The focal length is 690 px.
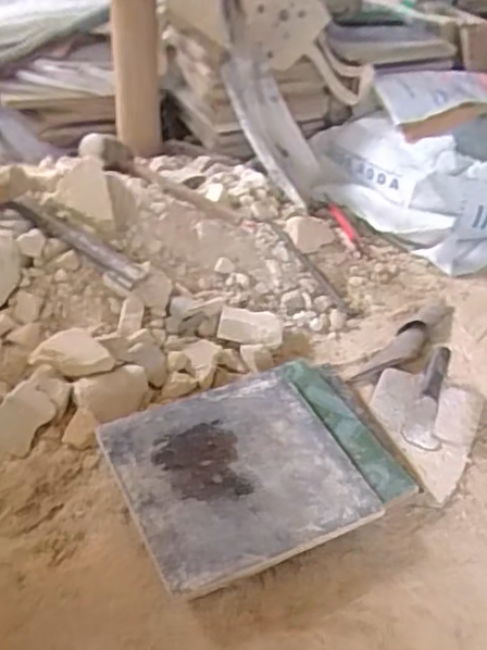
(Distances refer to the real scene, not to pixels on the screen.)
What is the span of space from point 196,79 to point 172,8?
0.455ft

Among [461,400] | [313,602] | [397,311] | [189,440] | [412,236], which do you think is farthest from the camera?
[412,236]

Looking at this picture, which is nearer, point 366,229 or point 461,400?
point 461,400

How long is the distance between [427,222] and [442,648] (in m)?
0.784

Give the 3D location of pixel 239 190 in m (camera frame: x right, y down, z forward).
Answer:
(-0.005, -0.240, 1.282)

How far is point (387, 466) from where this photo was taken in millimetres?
807

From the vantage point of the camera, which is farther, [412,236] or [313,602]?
[412,236]

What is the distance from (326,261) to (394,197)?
0.197m

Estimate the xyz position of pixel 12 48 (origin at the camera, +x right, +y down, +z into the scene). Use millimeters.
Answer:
(-473, -564, 1518)

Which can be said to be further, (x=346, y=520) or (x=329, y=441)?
(x=329, y=441)

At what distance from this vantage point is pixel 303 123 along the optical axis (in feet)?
5.148

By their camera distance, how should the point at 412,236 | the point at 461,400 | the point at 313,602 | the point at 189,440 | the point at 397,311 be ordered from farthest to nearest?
the point at 412,236
the point at 397,311
the point at 461,400
the point at 189,440
the point at 313,602

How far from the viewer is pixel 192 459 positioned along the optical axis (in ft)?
2.602

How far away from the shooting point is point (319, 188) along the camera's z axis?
139.6cm

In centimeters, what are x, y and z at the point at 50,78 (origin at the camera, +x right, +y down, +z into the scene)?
(-40.0, -50.9, 152.8)

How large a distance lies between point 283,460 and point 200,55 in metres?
1.052

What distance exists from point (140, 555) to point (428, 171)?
0.876 metres

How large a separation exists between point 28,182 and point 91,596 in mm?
657

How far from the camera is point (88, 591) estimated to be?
704 mm

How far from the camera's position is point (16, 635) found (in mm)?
673

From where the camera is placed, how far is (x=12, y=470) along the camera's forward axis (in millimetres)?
856

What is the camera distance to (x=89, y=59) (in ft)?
5.075

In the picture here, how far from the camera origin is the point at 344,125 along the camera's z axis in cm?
155.0
